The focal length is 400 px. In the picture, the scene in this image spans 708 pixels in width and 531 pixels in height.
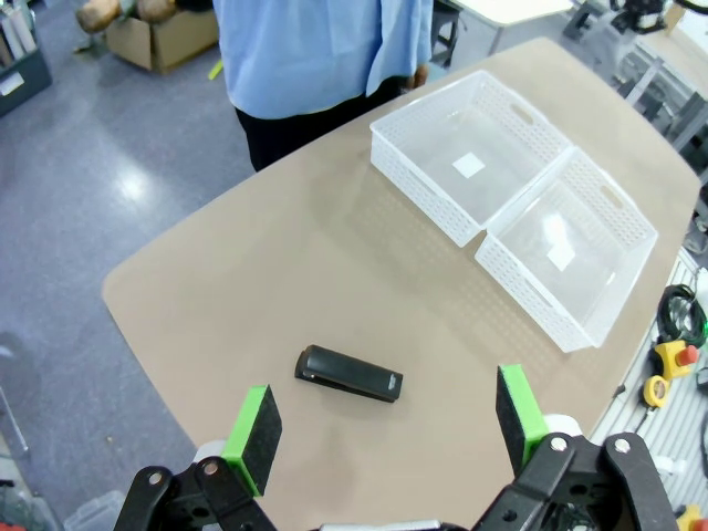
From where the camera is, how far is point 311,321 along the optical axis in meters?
0.484

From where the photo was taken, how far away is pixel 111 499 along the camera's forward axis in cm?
100.9

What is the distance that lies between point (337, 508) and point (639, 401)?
646mm

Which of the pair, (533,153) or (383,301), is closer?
(383,301)

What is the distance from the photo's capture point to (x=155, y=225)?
150.2 cm

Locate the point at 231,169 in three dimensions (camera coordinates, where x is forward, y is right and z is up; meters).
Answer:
(1.661, -0.542, 0.450)

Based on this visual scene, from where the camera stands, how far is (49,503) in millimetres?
947

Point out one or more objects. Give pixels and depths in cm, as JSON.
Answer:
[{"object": "stapler", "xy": [349, 375], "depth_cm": 41.3}, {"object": "baskets", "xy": [415, 188], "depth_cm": 54.8}]

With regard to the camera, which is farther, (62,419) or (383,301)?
(62,419)

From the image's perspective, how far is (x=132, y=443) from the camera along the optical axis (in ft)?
3.704

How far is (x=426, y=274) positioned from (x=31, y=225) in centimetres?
183.1

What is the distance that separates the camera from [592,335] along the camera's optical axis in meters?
0.475

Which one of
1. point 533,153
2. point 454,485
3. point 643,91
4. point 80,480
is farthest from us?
point 643,91

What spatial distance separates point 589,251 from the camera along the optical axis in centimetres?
59.4

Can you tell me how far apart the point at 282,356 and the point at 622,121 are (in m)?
0.943

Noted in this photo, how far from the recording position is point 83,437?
109.9cm

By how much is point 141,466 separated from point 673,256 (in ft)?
5.220

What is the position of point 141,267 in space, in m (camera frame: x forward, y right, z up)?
(0.479, -0.284, 0.007)
